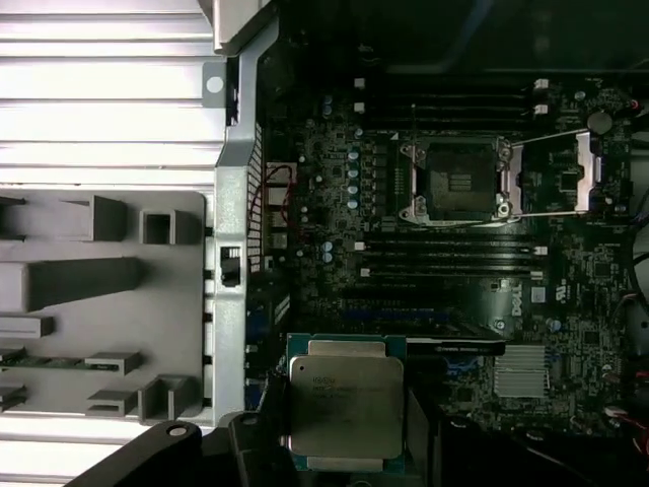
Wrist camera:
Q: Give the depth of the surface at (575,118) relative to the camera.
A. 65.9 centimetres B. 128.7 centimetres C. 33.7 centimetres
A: C
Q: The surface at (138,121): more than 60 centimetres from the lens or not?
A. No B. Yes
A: A
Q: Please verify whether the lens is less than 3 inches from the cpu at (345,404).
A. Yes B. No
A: B
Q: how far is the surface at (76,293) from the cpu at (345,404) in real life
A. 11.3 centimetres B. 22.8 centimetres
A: B
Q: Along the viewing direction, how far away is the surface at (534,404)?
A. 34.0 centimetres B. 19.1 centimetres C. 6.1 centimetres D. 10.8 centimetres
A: A
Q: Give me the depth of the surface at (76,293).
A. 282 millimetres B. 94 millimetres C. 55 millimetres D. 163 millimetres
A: A
